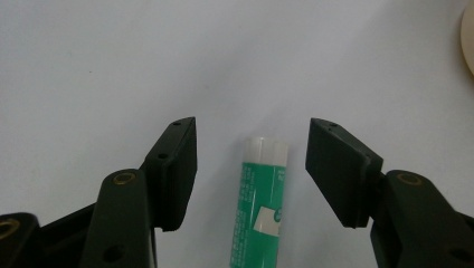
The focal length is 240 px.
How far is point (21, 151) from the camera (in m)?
0.168
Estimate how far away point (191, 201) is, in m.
0.153
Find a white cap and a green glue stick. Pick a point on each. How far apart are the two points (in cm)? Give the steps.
White cap: at (265, 150), depth ≈ 12.9 cm
Green glue stick: at (254, 254), depth ≈ 12.3 cm
Gap across the image ≈ 5.3 cm
Depth gap = 12.9 − 12.3 = 0.6 cm
Distance = √(gap across the image² + depth gap²) = √(5.3² + 0.6²) = 5.3 cm
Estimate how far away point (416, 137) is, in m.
0.147
